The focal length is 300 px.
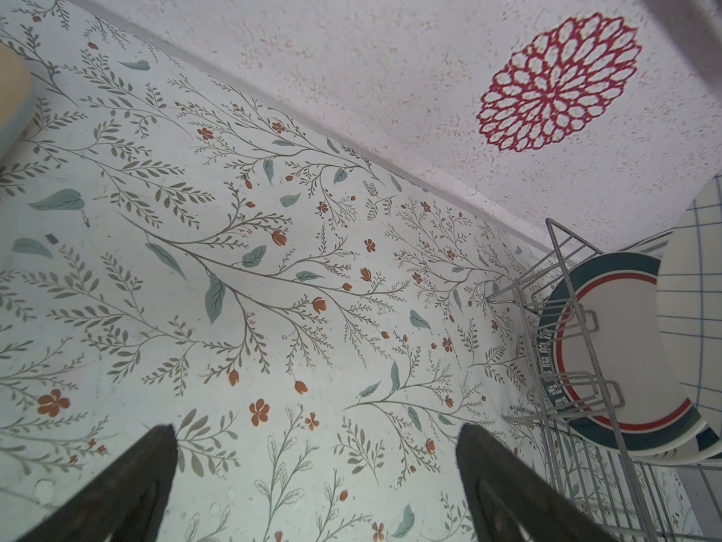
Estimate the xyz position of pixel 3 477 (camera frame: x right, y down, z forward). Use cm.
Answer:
(-18.9, 10.3, 13.6)

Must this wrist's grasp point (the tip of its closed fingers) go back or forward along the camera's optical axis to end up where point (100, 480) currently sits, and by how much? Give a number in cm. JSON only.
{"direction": "back", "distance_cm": 3.6}

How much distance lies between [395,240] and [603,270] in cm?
24.6

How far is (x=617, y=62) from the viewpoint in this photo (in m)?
0.39

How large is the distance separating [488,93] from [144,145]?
0.40m

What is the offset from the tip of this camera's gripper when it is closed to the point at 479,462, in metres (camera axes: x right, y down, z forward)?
(0.047, 0.003, 0.001)

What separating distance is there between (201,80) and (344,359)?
314 millimetres

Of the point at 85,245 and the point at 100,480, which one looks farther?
the point at 85,245

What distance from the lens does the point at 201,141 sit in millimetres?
278

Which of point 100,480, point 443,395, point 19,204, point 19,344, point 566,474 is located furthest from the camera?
point 566,474

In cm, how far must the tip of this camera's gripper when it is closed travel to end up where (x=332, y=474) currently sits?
17.3

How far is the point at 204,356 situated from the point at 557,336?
0.45 meters

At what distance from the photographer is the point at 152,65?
11.11 inches

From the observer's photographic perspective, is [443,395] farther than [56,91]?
Yes

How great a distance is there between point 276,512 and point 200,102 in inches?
13.86

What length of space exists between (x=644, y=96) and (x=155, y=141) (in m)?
0.57

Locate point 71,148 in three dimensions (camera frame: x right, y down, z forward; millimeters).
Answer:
(-230, -91, 212)

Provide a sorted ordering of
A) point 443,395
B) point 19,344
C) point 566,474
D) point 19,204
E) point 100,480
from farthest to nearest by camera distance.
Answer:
point 566,474 > point 443,395 > point 19,204 > point 19,344 > point 100,480

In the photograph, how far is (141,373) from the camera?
0.19 meters

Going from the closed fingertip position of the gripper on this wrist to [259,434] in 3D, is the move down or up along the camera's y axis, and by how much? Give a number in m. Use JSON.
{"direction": "down", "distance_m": 0.063}

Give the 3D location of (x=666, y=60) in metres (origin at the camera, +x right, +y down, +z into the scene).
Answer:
(0.343, -0.225, 0.394)

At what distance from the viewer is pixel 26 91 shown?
0.603 ft

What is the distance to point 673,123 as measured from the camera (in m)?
0.47

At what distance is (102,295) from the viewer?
189 mm

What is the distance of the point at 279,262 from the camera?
27.5cm

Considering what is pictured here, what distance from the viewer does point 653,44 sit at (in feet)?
1.24

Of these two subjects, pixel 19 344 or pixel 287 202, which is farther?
pixel 287 202
